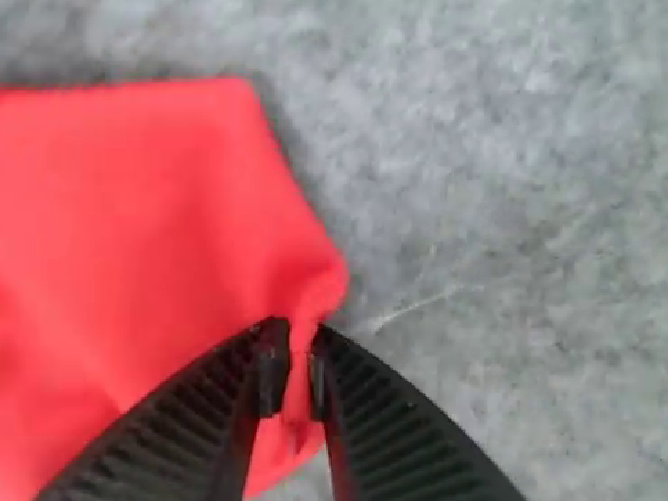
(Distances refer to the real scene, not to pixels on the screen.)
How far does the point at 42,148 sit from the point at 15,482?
0.066 meters

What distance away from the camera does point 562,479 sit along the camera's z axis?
0.145m

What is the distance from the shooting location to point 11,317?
114 millimetres

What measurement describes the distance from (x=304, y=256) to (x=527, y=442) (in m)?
0.070

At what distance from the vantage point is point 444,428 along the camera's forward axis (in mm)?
99

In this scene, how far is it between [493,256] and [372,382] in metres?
0.034

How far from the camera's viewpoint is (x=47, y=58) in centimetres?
10.5

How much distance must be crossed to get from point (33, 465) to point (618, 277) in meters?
0.120

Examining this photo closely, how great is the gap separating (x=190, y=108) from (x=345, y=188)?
3.1cm

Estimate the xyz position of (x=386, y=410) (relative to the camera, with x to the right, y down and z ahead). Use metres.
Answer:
(0.009, 0.026, 0.104)

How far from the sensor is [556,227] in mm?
118

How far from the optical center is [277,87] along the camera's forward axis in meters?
0.107

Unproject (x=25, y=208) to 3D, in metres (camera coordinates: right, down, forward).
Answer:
(-0.052, -0.007, 0.106)

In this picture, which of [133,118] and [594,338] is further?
[594,338]

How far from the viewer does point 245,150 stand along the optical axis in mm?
105

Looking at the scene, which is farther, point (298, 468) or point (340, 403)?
point (298, 468)

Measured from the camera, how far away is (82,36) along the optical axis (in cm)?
10.3

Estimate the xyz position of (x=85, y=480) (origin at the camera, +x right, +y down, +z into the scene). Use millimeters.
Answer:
(-34, 31, 85)

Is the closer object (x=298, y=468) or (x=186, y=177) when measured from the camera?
(x=186, y=177)

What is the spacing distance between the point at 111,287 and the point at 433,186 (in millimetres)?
62

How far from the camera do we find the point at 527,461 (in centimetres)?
14.3
